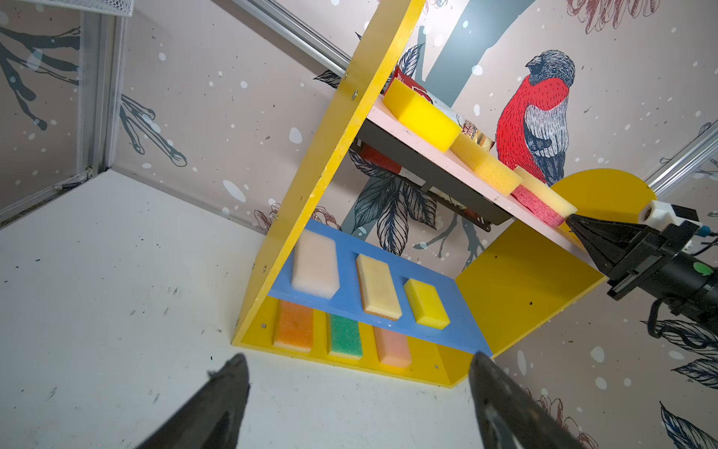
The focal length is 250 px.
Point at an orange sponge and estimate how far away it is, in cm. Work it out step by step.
Position in the image: (292, 329)
Endpoints: (275, 323), (313, 329)
Size in the image = √((313 − 275)² + (329 − 323)²) = 38 px
Actual size ≈ 7.0 cm
Distance = focal length × actual size ÷ size in the image = 250 × 7.0 ÷ 38 = 46.1 cm
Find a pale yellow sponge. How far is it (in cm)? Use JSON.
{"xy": [534, 186], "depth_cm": 37.5}
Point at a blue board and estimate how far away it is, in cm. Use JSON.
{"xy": [460, 335], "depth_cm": 52.7}
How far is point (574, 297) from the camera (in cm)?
45.5
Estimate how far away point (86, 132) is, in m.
0.504
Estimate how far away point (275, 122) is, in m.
0.559
